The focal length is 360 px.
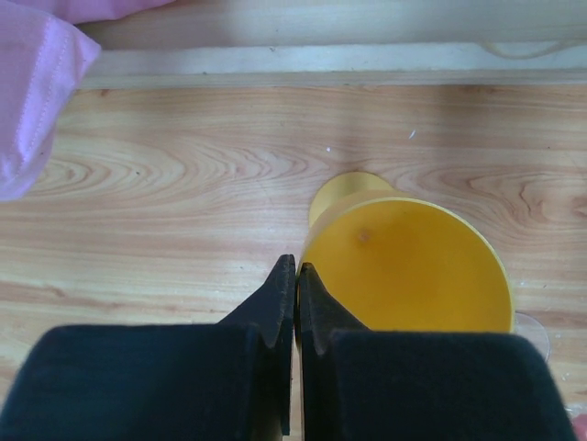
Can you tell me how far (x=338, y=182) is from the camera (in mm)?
283

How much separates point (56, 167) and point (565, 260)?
43.0 cm

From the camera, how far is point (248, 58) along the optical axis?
22.2cm

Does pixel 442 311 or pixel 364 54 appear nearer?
pixel 442 311

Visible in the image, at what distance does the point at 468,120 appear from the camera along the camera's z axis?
0.870 ft

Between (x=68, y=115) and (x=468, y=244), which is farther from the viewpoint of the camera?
(x=68, y=115)

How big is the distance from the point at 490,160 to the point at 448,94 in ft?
0.19

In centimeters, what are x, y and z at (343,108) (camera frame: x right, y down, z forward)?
(3.4, -8.7, 27.3)

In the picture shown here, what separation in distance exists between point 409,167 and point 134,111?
226mm

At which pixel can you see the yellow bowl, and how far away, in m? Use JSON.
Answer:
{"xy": [413, 266], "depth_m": 0.185}

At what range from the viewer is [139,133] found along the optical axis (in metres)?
0.29

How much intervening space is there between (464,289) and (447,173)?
0.14 metres

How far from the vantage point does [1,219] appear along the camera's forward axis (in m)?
0.33

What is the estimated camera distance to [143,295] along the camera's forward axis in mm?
326

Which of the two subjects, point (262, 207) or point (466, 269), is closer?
point (466, 269)

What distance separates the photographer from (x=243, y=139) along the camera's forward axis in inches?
11.26

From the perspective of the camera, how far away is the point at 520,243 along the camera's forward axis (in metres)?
0.28

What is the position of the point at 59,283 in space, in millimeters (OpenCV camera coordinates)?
(-226, 56, 333)
